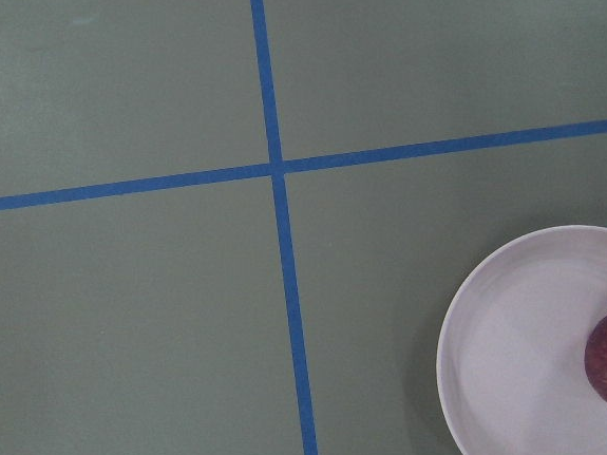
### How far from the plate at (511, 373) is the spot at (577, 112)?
0.206m

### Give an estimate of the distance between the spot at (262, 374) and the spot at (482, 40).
0.311m

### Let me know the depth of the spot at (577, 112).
0.380m

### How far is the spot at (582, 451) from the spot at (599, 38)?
0.313m

